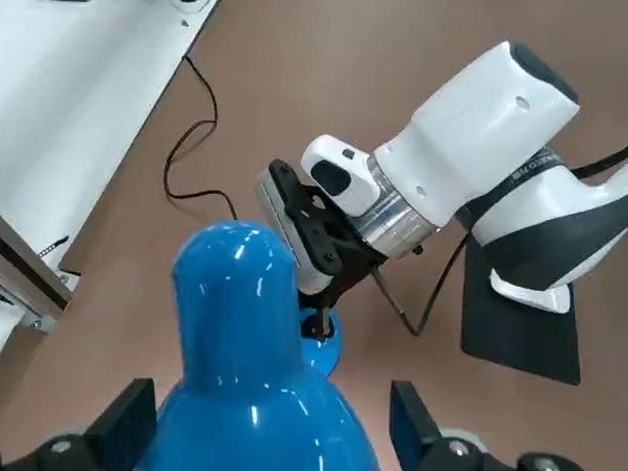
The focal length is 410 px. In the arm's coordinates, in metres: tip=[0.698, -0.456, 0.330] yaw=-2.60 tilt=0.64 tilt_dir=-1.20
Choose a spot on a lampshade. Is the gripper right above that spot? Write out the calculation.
Lampshade: pixel (259, 418)
Going straight down, the gripper lands at: (275, 386)
Gap right in the image ≈ -0.005 m
Gap up in the image ≈ -0.012 m
Image right, in the arm's axes = (cos(yaw), sin(yaw)) = (cos(-2.60), sin(-2.60)) = (-0.857, -0.516)
Image up, in the arm's axes = (-sin(yaw), cos(yaw)) = (0.516, -0.857)
Move = gap right × image right + gap up × image up = -0.005 × (-0.857, -0.516) + (-0.012) × (0.516, -0.857) = (-0.002, 0.013) m
New position = tip + move = (0.698, -0.456) + (-0.002, 0.013) = (0.696, -0.443) m
Length of the move = √((-0.002)² + 0.013²) = 0.013 m
Lined up (within 0.02 m)? 0.013 < 0.02, so yes
